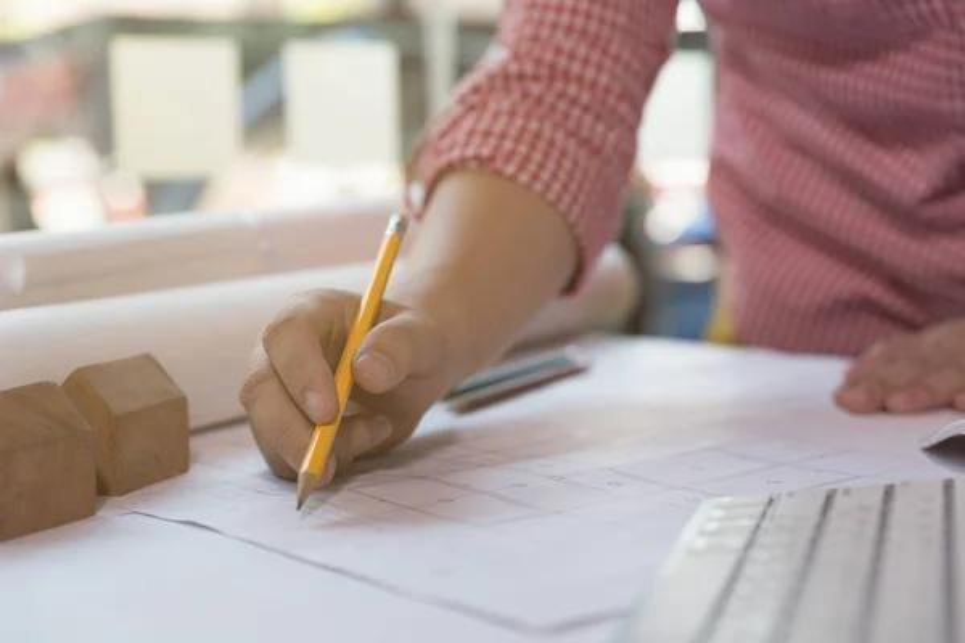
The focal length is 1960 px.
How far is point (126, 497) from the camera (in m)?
0.922
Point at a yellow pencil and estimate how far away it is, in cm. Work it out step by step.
Location: (346, 359)
Opposite edges: (298, 507), (401, 214)
Size in pixels = sqrt((401 - 298)**2 + (507 - 214)**2) = 311 px
Real size ~ 15.0 cm
Distance from the camera = focal length * real size / size in pixels = 1960 * 15.0 / 311 = 94.5 cm
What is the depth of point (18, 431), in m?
0.863
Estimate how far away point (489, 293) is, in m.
1.071
